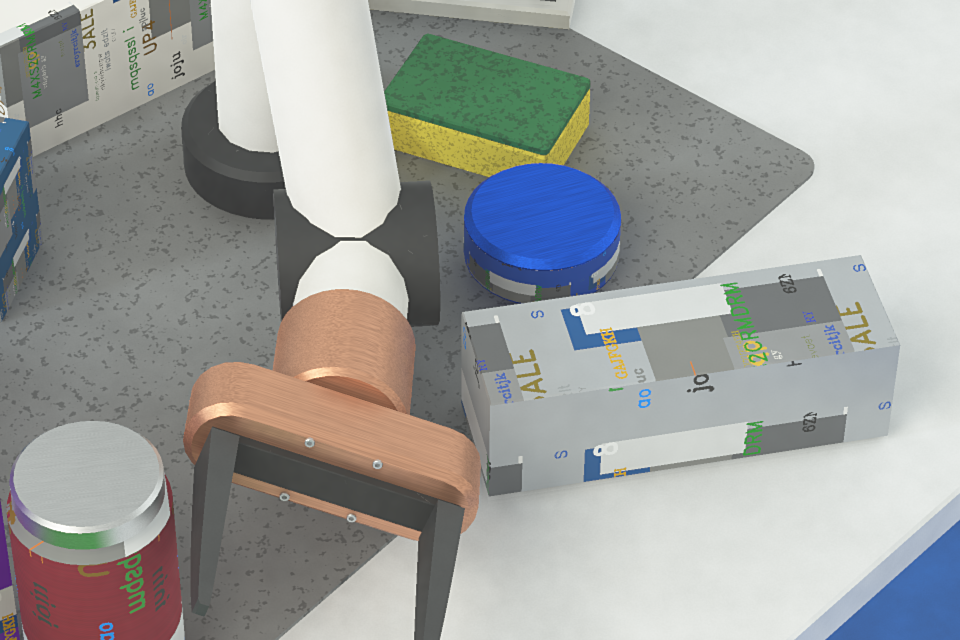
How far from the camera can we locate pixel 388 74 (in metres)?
1.890

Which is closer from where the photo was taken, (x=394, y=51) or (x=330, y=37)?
(x=330, y=37)

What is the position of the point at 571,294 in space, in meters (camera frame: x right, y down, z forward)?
(0.049, -0.014, 1.743)

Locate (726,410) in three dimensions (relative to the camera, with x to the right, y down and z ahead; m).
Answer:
(0.125, 0.046, 1.643)

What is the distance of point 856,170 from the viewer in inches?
72.30

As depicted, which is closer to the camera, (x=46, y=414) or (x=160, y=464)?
(x=160, y=464)

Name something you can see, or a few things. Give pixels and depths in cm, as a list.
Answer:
- box [677, 374]: 162.0 cm
- sponge [484, 108]: 181.6 cm

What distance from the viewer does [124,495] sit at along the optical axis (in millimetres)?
1471

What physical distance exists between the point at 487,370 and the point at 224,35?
256 millimetres

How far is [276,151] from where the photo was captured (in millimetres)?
1787

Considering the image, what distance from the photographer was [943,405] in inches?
67.08

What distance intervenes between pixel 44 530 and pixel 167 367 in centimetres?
26.5

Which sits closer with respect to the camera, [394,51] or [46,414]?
[46,414]

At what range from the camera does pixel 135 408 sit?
66.70 inches

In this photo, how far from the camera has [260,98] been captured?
5.776 feet

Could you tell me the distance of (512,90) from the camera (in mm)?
1827

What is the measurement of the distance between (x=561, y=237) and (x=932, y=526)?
0.831 feet
